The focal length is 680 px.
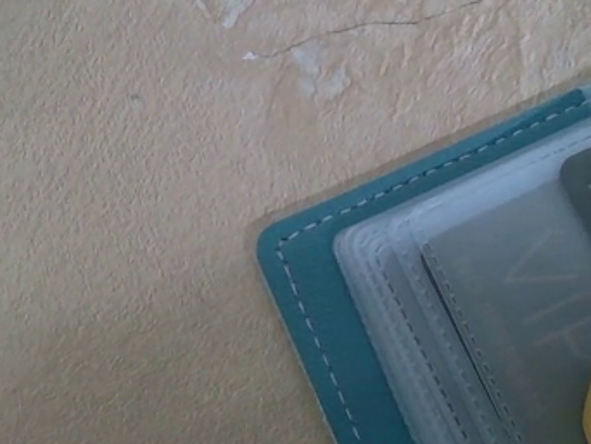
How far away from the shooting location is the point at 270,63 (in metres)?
0.111

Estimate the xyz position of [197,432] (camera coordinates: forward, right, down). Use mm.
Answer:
(114, -16, 34)

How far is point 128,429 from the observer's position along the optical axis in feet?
0.374

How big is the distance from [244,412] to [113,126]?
2.04 inches

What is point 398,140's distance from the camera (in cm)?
11.1

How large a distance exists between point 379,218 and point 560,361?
0.034 meters

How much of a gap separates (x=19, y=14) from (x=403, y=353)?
8.6 cm

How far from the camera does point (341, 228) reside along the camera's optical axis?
110mm

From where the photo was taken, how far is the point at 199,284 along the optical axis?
4.44 inches

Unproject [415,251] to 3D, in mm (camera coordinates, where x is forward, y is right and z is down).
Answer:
(108, 19, 4)

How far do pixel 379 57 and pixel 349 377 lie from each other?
5.2 centimetres

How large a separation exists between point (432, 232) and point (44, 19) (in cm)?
7.5

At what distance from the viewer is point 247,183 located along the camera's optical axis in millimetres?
112

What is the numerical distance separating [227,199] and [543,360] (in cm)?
5.4

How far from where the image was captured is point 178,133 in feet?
0.367

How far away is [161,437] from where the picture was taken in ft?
0.374

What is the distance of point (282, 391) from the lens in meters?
0.113

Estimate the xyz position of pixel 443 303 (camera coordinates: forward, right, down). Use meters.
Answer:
(0.107, 0.023, 0.012)
